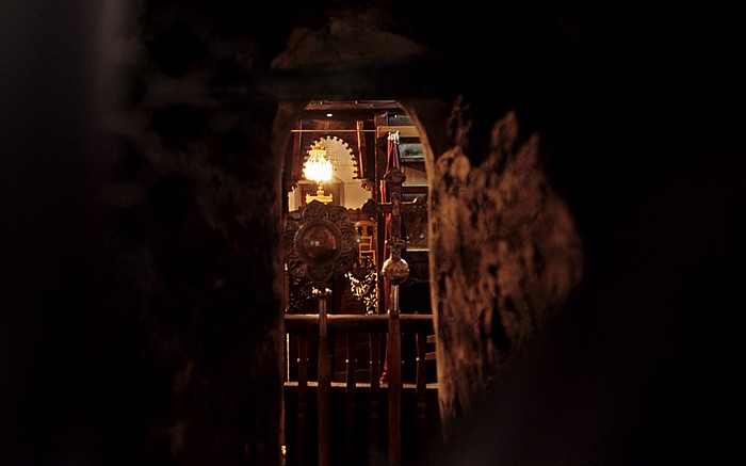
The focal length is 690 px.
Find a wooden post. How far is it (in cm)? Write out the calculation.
Position in the image: (421, 395)
Edge pixels: (421, 331), (421, 459)
Apparent size = 459 - 331 = 128 px
Physical size ≈ 64.7 cm
Depth = focal length · physical size / apparent size = 690 · 64.7 / 128 = 348.8 cm
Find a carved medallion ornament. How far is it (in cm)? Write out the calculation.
Position in the image: (319, 243)
Edge pixels: (315, 287), (321, 203)
Apparent size = √((321 - 315)² + (287 - 203)²) = 84 px
Physical size ≈ 41.5 cm
Depth = focal length · physical size / apparent size = 690 · 41.5 / 84 = 340.9 cm
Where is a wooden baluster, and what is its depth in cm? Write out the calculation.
Position in the image: (351, 398)
Edge pixels: (350, 464), (351, 334)
Apparent size = √((351 - 350)² + (464 - 334)²) = 130 px
Physical size ≈ 66.1 cm
Depth = focal length · physical size / apparent size = 690 · 66.1 / 130 = 350.8 cm
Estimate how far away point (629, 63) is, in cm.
142.4
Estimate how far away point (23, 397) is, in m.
1.517
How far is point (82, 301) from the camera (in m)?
1.546
